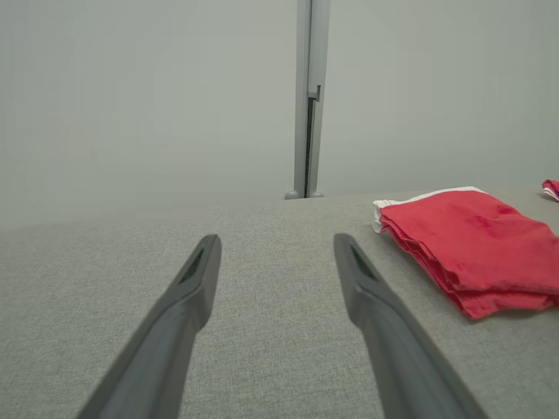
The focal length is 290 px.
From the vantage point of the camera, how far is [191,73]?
62.7cm

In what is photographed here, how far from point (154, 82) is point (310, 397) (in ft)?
2.180

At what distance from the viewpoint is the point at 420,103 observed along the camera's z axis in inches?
27.93

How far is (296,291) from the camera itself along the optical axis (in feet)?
0.823

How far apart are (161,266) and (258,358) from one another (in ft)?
0.491

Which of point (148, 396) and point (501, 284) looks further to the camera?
point (501, 284)

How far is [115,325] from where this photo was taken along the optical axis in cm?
22.4

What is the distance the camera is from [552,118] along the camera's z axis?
774mm

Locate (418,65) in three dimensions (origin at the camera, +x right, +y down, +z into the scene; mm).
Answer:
(324, -336, 669)

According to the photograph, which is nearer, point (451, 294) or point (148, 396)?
point (148, 396)

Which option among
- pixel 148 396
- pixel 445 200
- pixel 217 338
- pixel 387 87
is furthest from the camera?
pixel 387 87

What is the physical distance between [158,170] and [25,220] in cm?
36.8

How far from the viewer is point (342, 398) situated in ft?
0.563

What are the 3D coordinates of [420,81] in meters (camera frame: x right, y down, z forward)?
(0.336, -0.307, 0.685)

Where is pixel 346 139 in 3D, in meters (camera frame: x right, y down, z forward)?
(0.167, -0.175, 0.730)

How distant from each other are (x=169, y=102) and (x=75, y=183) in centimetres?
31.2

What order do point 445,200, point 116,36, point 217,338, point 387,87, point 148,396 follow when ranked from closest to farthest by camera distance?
point 148,396
point 217,338
point 445,200
point 116,36
point 387,87

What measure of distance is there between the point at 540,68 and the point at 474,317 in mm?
841

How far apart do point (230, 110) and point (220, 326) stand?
1.839ft

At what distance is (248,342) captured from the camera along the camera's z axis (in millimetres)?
207

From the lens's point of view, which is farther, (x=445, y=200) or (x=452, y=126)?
(x=452, y=126)

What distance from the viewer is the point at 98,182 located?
0.705m

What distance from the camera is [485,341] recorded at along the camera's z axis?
0.202 meters
